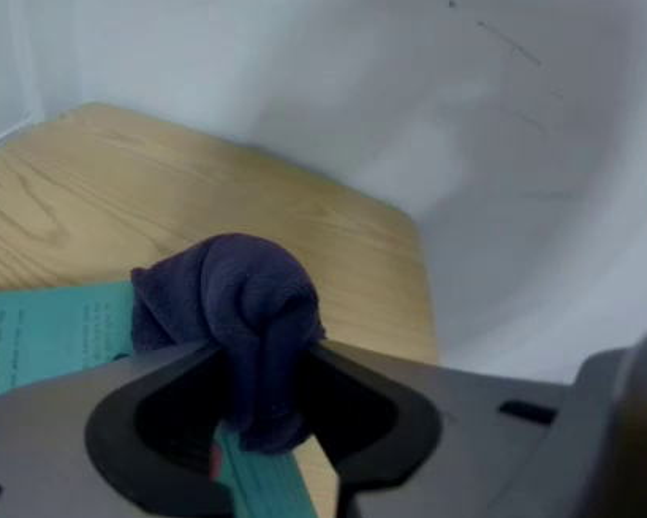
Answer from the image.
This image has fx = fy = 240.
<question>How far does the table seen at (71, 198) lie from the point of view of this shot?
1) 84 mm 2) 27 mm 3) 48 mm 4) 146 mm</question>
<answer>4</answer>
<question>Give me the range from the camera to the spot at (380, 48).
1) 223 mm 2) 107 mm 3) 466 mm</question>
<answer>1</answer>
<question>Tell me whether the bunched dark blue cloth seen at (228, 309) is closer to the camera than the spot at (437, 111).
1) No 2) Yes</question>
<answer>2</answer>
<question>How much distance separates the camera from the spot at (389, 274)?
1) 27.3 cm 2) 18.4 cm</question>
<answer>1</answer>
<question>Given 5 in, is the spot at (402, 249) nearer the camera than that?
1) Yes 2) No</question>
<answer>2</answer>
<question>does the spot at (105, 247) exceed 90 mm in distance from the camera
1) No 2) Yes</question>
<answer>2</answer>
